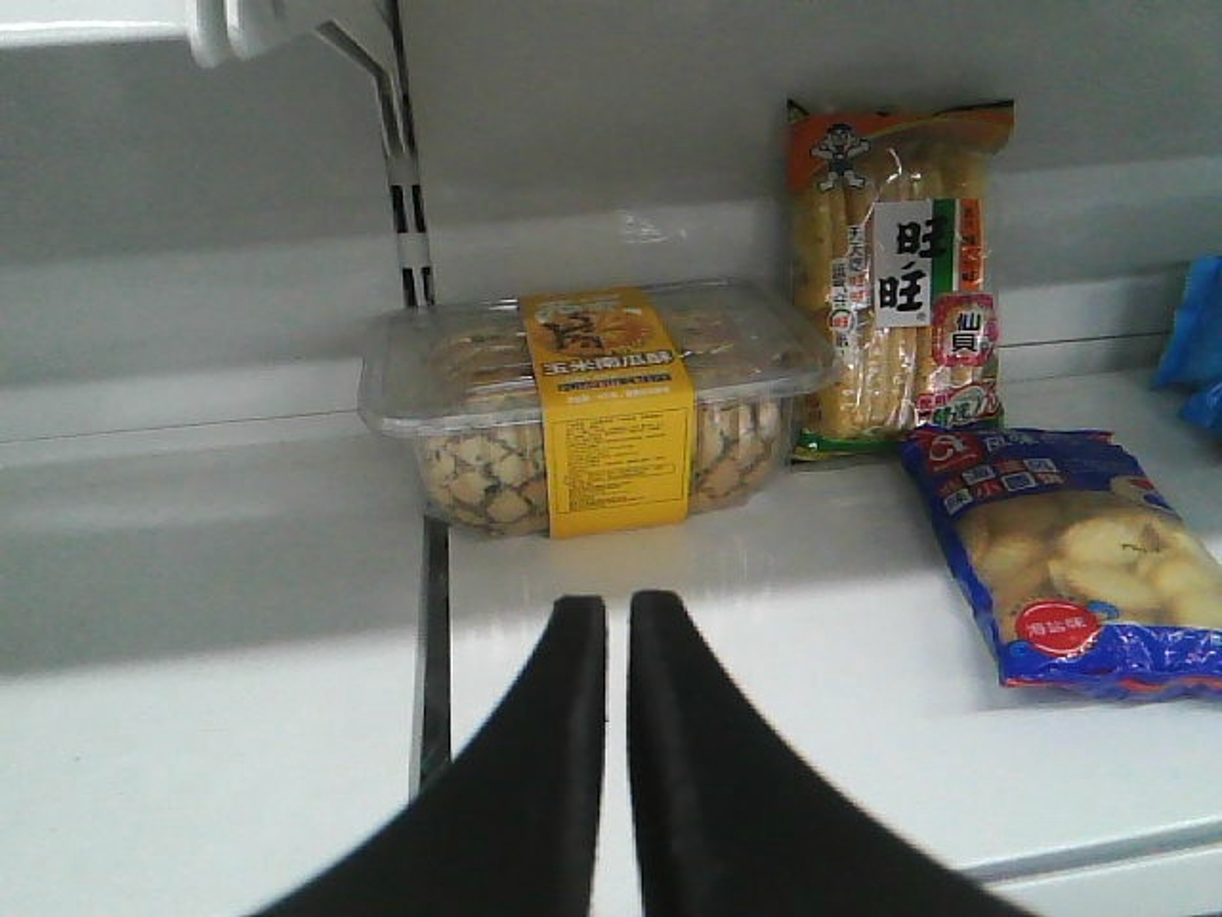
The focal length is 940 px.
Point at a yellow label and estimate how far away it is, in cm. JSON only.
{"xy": [617, 392], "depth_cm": 44.9}
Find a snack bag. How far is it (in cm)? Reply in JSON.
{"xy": [884, 186], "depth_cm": 53.2}
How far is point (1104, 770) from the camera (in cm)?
35.5
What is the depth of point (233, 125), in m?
0.512
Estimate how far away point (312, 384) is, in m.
0.586
